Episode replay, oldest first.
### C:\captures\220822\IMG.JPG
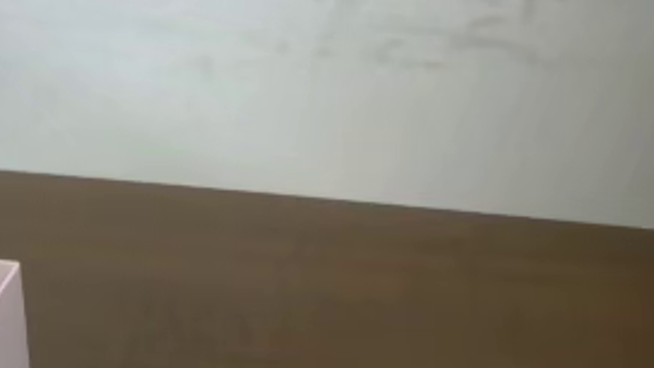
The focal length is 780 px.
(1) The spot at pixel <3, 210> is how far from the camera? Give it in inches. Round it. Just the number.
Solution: 22
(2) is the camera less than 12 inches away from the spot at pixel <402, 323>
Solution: no
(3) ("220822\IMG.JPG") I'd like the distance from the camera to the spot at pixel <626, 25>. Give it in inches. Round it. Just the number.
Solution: 24
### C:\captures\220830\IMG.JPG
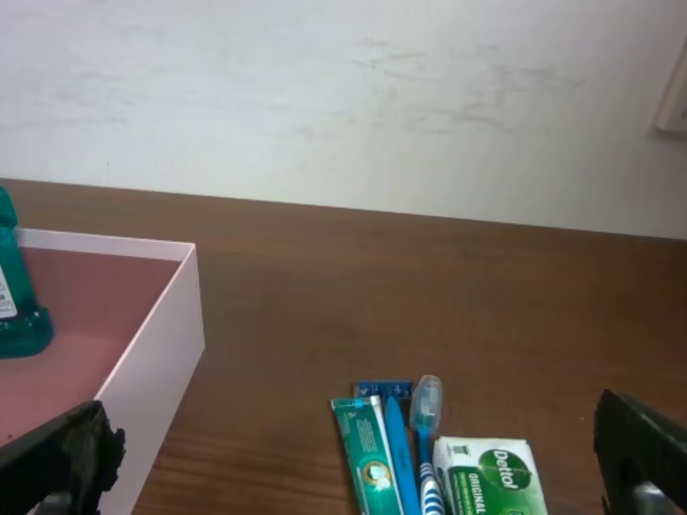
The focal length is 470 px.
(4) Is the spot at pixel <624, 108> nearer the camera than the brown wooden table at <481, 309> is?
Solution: no
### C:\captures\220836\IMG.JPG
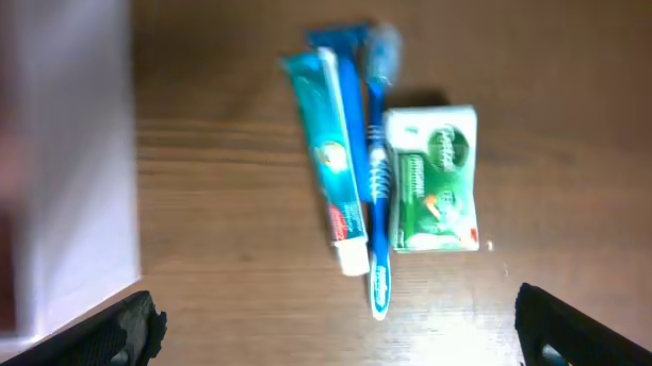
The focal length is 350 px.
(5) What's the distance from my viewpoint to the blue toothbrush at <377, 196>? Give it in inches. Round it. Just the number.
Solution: 9
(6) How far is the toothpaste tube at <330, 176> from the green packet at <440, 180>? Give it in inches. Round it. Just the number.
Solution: 3
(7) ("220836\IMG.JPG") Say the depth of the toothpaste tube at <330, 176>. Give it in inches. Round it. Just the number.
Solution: 9
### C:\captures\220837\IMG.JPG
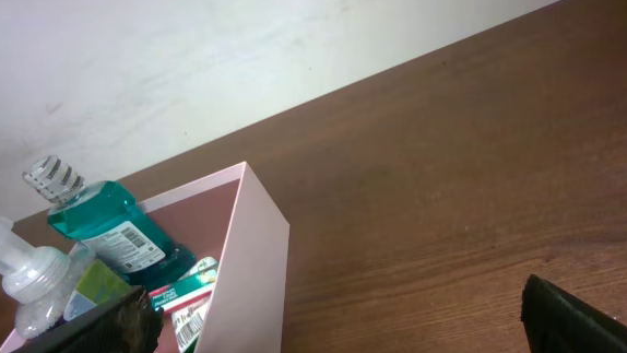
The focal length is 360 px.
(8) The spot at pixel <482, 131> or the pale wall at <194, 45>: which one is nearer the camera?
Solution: spot at pixel <482, 131>
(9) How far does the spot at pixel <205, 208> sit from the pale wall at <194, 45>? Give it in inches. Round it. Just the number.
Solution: 13
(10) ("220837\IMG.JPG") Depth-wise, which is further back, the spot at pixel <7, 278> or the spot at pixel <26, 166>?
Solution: spot at pixel <26, 166>
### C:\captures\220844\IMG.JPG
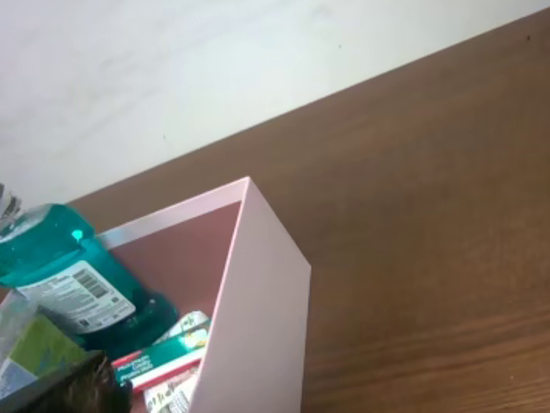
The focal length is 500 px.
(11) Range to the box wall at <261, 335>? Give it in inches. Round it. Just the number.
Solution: 11
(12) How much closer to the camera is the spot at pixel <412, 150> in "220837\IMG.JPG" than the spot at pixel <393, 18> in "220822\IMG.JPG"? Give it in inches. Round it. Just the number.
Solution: 8
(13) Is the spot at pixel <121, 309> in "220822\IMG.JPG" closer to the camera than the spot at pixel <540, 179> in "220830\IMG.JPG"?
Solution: yes
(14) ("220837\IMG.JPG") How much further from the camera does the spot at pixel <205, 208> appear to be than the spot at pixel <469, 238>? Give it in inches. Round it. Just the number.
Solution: 3
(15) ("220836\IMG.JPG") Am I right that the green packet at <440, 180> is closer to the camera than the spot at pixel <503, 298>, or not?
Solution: yes
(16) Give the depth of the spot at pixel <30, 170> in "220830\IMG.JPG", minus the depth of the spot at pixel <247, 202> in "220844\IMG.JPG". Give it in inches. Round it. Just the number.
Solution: 12
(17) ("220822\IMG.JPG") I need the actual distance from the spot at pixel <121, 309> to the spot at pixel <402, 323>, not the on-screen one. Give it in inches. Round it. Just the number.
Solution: 7
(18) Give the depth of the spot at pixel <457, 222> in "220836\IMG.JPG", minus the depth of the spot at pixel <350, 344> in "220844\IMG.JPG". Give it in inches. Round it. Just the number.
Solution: -4
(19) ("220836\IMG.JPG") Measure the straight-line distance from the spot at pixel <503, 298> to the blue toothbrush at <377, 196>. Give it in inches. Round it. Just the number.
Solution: 5
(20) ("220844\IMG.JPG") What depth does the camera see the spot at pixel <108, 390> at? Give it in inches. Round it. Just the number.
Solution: 4
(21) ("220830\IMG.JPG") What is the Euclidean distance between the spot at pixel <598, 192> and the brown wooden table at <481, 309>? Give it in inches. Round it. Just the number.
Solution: 12
